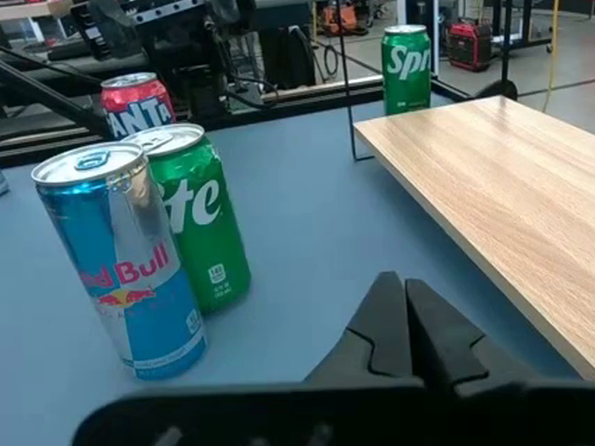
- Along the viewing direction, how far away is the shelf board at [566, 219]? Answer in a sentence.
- Measured from the camera, the shelf board at [566, 219] is 258 millimetres away.
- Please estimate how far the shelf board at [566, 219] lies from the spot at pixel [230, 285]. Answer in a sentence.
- The actual distance between the shelf board at [566, 219] and the spot at pixel [230, 285] is close to 229 millimetres.
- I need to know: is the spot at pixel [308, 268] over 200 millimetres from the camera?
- Yep.
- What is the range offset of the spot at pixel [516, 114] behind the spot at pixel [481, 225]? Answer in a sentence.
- The spot at pixel [516, 114] is farther from the camera than the spot at pixel [481, 225] by 167 millimetres.
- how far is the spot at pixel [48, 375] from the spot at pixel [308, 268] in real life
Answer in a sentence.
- The actual distance between the spot at pixel [308, 268] and the spot at pixel [48, 375] is close to 181 millimetres.
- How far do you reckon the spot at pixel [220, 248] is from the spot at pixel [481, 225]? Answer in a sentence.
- A string stretched from the spot at pixel [220, 248] to the spot at pixel [481, 225] would measure 173 millimetres.
